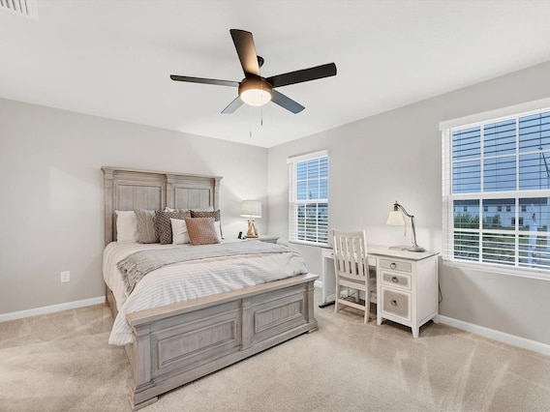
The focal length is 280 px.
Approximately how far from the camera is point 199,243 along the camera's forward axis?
322cm

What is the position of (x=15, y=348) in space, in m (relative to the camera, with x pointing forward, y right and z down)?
(2.47, -2.28, 1.26)

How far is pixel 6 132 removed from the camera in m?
3.12

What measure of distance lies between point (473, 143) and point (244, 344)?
2.94m

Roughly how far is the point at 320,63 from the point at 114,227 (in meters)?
3.22

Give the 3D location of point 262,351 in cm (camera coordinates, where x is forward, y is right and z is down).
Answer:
(239, -10, 126)

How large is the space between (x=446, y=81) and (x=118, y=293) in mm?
3558

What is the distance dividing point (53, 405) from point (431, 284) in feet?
10.6

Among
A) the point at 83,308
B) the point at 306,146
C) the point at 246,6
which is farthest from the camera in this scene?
the point at 306,146

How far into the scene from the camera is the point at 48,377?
6.71 feet

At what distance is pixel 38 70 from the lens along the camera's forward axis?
2500mm

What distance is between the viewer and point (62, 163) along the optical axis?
3.42 metres

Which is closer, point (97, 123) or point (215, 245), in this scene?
point (215, 245)

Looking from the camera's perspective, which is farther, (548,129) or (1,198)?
(1,198)

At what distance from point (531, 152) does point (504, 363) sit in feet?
5.91

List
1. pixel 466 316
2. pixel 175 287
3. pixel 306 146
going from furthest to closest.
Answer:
pixel 306 146 > pixel 466 316 > pixel 175 287

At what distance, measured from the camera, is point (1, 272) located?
10.1 feet

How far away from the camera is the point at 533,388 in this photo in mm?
1882

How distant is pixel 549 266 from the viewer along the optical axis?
2.32 m

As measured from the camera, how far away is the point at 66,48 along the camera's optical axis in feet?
7.13

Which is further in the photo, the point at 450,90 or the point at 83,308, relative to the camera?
the point at 83,308

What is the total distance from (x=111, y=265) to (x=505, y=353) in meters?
3.73

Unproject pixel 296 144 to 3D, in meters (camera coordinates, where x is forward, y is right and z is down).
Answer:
(4.80, 0.38, -1.06)
